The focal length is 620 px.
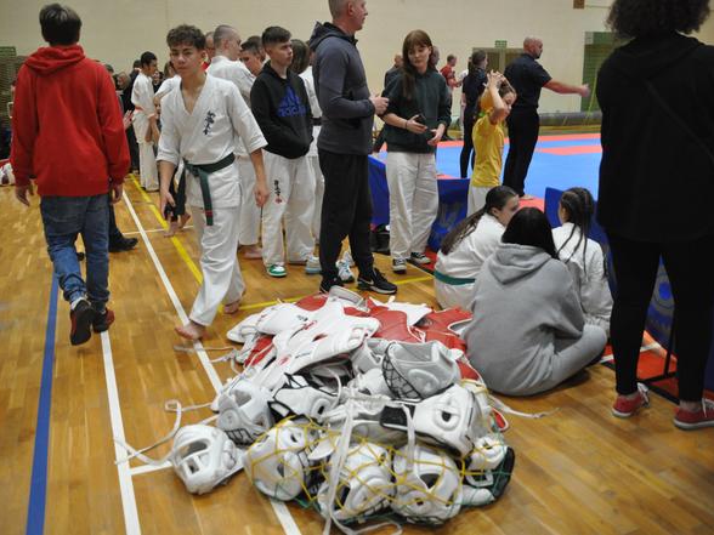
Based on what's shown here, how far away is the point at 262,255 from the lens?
5008 mm

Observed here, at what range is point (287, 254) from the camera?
509 cm

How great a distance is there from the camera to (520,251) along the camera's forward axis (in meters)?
2.84

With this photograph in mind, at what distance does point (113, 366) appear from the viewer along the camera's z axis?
329 centimetres

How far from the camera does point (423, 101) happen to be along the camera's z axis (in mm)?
4464

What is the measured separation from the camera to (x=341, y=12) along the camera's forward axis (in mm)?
3653

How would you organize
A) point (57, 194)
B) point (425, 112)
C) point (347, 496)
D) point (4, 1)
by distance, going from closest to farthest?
point (347, 496) → point (57, 194) → point (425, 112) → point (4, 1)

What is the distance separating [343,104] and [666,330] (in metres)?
2.13

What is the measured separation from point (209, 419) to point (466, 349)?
124 centimetres

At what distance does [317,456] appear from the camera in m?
2.18

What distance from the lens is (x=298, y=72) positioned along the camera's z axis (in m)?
5.21

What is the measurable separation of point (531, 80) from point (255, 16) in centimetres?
935

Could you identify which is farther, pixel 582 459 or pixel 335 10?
pixel 335 10

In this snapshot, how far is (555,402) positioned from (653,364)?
0.71m

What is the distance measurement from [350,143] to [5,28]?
11858 millimetres

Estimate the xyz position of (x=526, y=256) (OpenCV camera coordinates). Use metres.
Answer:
(0.77, -0.05, 2.84)

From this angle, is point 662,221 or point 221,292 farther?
point 221,292

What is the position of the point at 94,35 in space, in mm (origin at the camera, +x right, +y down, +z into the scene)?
(-5471, -4826, 12846)

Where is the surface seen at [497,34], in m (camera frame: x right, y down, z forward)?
(3.70, -6.16, 16.54)

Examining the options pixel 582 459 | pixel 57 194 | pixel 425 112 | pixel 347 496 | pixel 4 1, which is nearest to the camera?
pixel 347 496

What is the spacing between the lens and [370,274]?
430 centimetres

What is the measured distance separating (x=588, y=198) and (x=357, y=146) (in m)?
1.38

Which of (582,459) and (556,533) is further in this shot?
(582,459)
